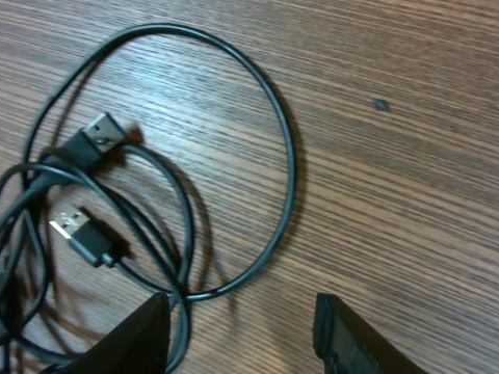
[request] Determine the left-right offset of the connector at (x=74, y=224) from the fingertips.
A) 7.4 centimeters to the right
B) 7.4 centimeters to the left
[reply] B
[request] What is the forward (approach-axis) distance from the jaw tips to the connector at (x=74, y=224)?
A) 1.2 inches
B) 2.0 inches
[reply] B
